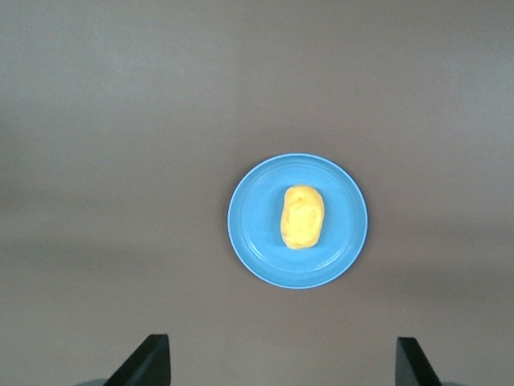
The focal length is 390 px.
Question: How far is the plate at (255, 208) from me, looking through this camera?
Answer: 22.0 inches

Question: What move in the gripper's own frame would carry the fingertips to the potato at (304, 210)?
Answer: right by 0.1 inches, up by 0.4 inches and forward by 14.1 inches

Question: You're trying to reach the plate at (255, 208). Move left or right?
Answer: left

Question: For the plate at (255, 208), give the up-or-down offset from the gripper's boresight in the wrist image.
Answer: up by 0.3 inches

